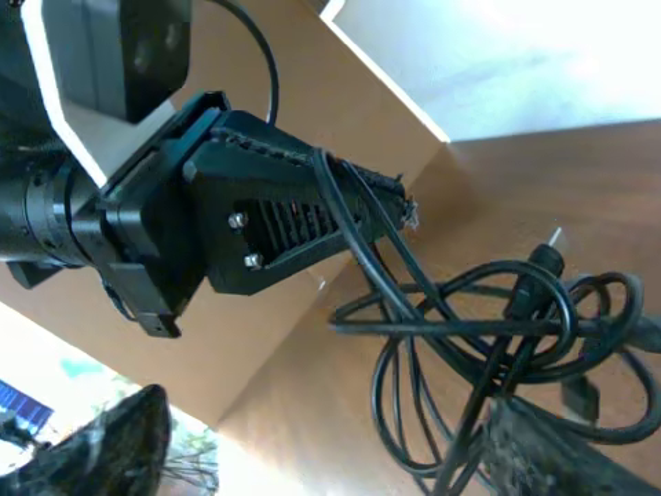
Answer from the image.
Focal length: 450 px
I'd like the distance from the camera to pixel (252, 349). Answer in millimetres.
962 millimetres.
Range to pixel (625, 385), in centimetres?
35 centimetres.
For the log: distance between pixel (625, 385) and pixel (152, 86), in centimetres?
39 centimetres.
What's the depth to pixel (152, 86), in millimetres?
148 millimetres.
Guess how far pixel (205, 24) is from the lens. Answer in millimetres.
830 millimetres.
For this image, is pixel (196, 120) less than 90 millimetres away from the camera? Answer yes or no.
No.
